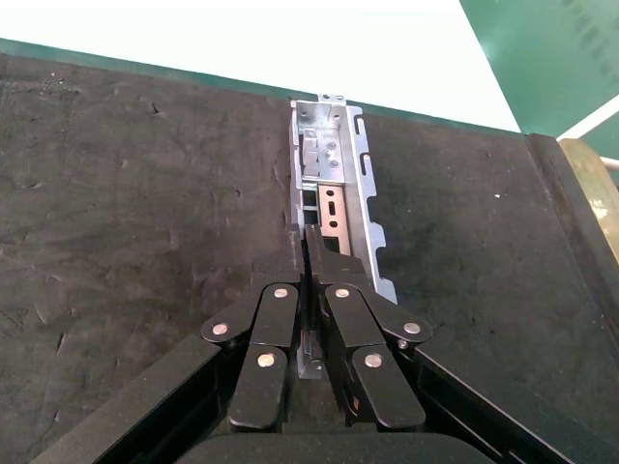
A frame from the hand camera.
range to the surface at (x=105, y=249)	14.7 centimetres
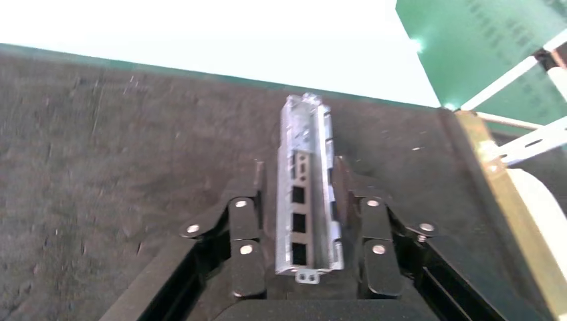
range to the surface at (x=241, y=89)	23.2 centimetres
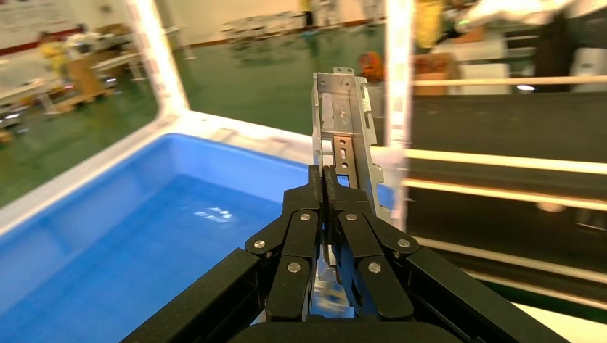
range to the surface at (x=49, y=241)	37.0 centimetres
